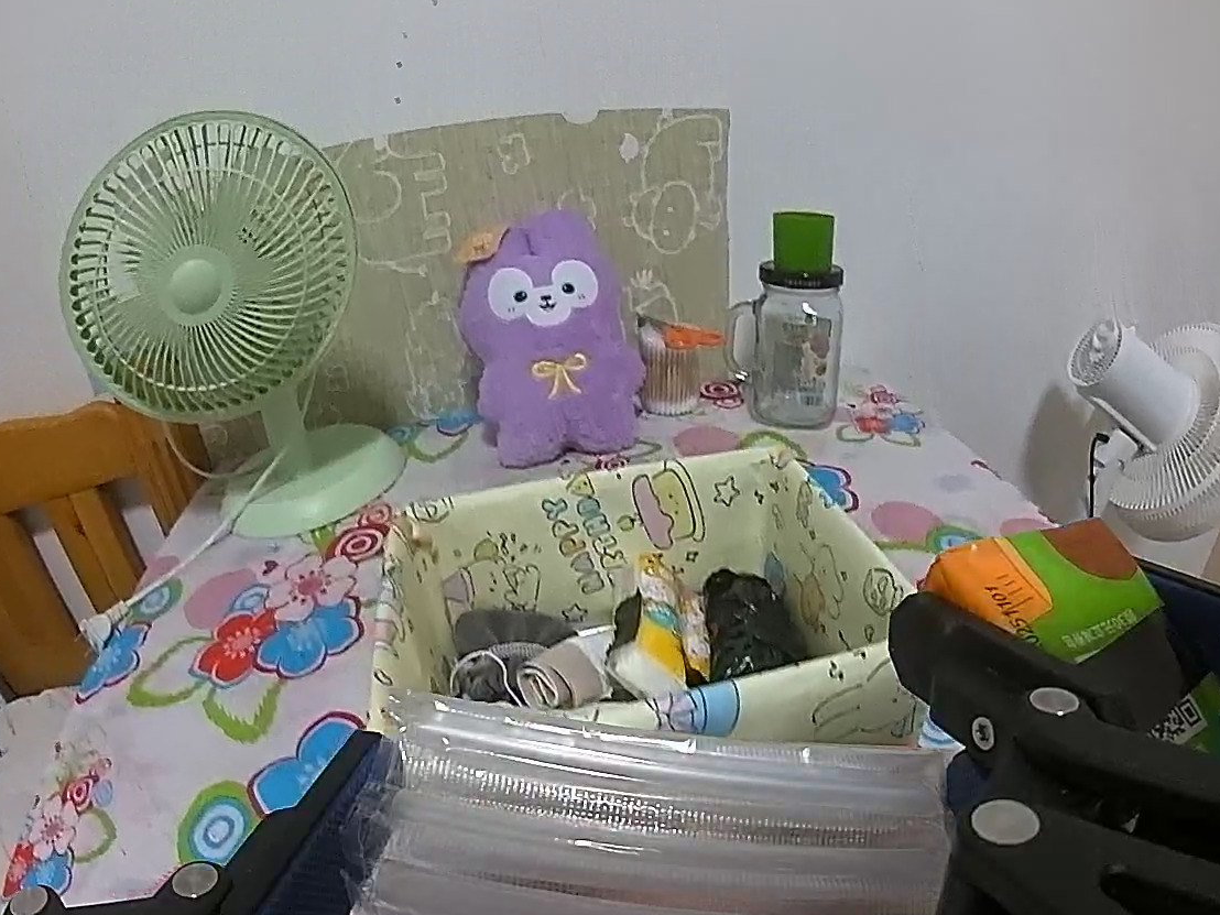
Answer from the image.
Ignoring horizontal offset, is the yellow cartoon-print fabric bin at (548, 546) down or up from the green lid in the frame?
down
For the green desk fan, the stationary target, which direction must the purple plush toy be moved horizontally in the image?
left
Seen from the camera, does the yellow cartoon-print fabric bin at (548, 546) have to move closer or farther to get over to the green lid?
farther
In comparison to the purple plush toy, how is the yellow cartoon-print fabric bin at (548, 546) placed relative to the camera: farther or closer?
closer
In terms of the image's left and right, which way does the purple plush toy go to reach the green lid?
right
Answer up or down. In the frame, which way is the green lid from the purple plush toy?
up
To get to the yellow cartoon-print fabric bin at (548, 546), what vertical direction in the photo does the green desk fan need to move in?
down
which direction does the green lid need to be dragged to reach the yellow cartoon-print fabric bin at (548, 546), right or left?
left
